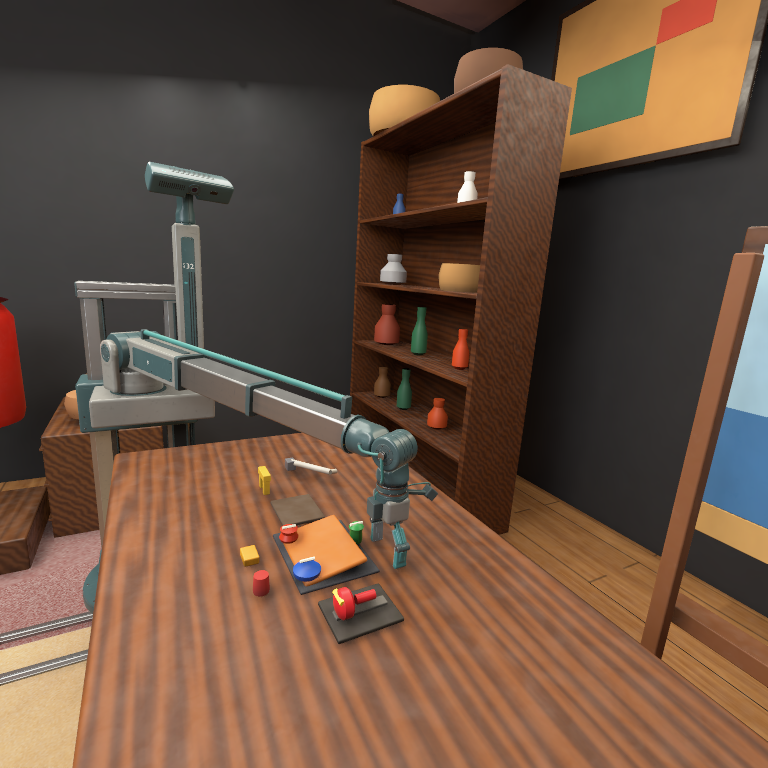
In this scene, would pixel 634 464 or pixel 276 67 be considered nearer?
pixel 634 464

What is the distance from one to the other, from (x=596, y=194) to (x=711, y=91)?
67.6cm

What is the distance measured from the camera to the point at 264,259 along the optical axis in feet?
10.147

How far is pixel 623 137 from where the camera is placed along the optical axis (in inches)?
90.96

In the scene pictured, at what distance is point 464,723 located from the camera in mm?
580

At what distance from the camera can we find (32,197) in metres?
2.443

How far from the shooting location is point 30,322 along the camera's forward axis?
2570 millimetres

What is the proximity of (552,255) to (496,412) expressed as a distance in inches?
50.05

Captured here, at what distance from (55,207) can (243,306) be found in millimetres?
1151

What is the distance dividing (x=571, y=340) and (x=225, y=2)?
291.5 centimetres

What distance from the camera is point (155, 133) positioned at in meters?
2.632

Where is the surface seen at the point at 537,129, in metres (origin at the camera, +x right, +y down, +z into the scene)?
(0.670, -1.112, 1.935)

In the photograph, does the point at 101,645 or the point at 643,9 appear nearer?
the point at 101,645

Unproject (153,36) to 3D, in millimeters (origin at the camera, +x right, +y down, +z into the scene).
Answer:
(-1311, -1977, 2521)

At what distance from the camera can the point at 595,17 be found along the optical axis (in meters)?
2.408

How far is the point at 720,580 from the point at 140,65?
408.4cm

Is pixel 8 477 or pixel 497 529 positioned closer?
pixel 497 529

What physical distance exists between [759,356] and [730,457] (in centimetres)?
24.5

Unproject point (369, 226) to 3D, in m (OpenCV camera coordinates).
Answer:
(-0.102, -1.108, 3.116)

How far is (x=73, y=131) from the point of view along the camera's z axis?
2.457 m

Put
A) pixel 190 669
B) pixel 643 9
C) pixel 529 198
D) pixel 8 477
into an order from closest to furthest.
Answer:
pixel 190 669 < pixel 529 198 < pixel 643 9 < pixel 8 477

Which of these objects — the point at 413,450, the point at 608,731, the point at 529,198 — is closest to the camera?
the point at 608,731

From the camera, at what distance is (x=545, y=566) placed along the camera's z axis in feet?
7.267
